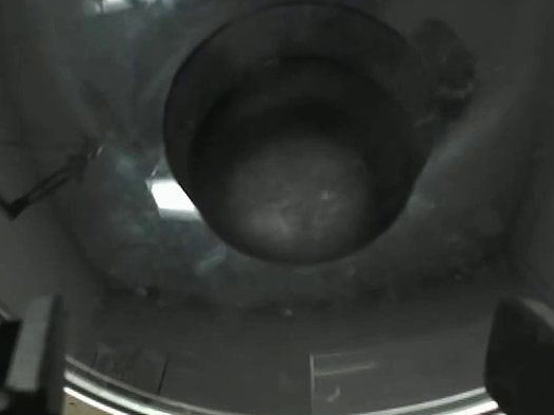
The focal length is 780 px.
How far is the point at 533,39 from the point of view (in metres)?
0.318

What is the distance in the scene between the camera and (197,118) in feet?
0.560

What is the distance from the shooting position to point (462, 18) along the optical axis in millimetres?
321

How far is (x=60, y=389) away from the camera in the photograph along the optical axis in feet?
0.417

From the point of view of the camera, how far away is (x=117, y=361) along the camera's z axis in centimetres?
29.1

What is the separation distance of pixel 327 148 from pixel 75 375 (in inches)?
6.13

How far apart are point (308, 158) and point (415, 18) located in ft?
0.584

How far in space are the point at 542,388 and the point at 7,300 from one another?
18.0 centimetres

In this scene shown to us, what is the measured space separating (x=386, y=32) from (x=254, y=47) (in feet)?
0.094

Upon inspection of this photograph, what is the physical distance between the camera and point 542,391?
0.152 m

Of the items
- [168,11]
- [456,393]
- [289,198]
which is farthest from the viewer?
[168,11]

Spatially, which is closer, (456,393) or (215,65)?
(215,65)

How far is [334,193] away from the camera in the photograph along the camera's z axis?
0.163 meters

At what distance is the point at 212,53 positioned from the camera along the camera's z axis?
6.82 inches

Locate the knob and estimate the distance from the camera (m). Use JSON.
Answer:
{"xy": [296, 172], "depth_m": 0.162}

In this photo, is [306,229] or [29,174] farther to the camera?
[29,174]

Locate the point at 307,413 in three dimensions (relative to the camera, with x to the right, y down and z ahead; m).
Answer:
(0.011, 0.076, 0.290)

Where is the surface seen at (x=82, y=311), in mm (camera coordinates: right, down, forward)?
(-76, 41, 298)
